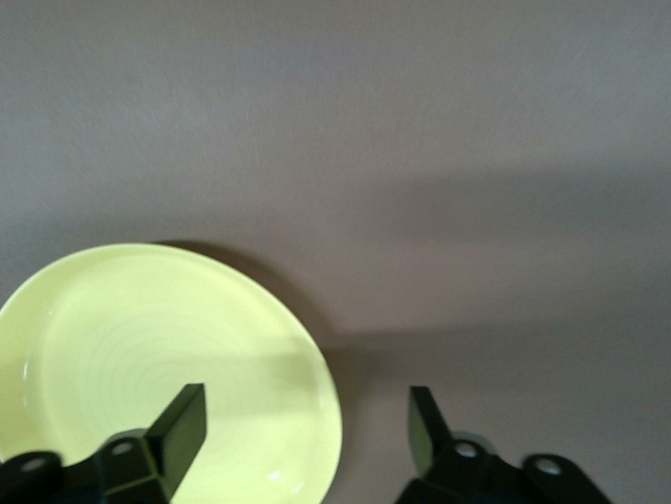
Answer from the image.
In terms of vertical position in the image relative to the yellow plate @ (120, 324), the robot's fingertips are further down.
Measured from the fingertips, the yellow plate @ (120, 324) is 11.1 cm away.
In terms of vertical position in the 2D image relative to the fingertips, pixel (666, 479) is further down.
